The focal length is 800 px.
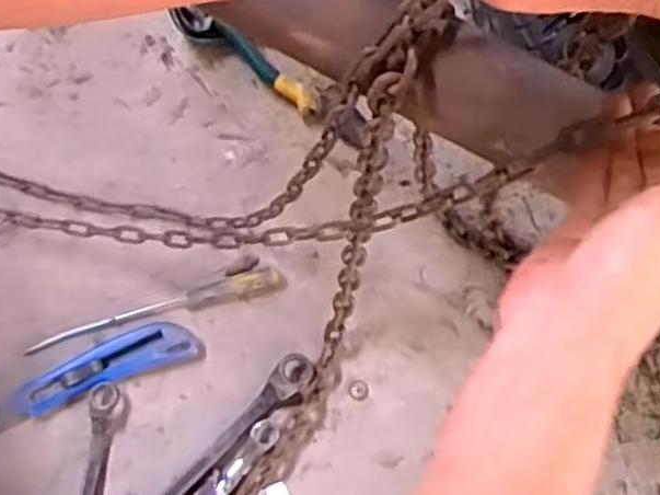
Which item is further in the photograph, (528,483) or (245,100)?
(245,100)

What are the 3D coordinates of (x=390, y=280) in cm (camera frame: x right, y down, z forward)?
(5.6, 3.1, 74.4)

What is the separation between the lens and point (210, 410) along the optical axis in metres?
0.705

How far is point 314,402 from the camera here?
27.68 inches

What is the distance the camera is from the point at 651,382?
0.727 meters

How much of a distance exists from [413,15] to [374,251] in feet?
1.194

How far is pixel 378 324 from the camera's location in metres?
0.734

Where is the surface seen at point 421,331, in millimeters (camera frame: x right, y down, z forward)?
(84, 76, 729)

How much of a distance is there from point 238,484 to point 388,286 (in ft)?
0.719

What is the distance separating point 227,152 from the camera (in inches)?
30.24

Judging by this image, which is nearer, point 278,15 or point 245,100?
point 278,15

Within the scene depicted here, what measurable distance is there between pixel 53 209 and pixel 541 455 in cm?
57.7

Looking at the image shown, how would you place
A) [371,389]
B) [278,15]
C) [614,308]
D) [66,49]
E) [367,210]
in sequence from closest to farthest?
[614,308], [278,15], [367,210], [371,389], [66,49]

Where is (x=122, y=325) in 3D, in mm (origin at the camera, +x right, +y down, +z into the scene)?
(-185, 70, 722)

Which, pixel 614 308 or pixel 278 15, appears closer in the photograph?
pixel 614 308

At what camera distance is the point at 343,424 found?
0.706 meters

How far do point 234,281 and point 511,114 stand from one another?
36.6 cm

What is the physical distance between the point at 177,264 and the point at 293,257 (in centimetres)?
10.6

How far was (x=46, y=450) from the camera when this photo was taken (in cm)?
69.9

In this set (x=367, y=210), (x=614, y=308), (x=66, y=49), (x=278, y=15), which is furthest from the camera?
(x=66, y=49)

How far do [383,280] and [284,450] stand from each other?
177mm

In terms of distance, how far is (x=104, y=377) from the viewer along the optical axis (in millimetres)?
703

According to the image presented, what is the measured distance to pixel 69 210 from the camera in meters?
0.750
